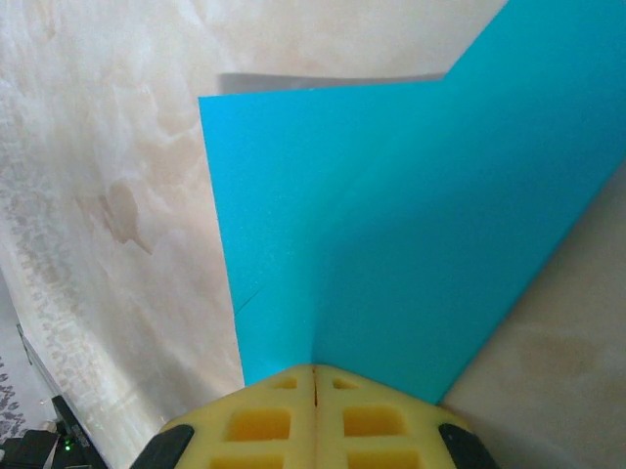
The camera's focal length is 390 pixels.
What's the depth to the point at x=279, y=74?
Roughly 7.5 centimetres.
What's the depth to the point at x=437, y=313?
Roughly 6.3 centimetres.
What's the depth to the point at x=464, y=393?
Roughly 6.6 centimetres.
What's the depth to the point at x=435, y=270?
Roughly 6.1 centimetres.
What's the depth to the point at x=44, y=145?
Roughly 20.6 centimetres.
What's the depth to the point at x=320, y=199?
Roughly 7.2 centimetres.
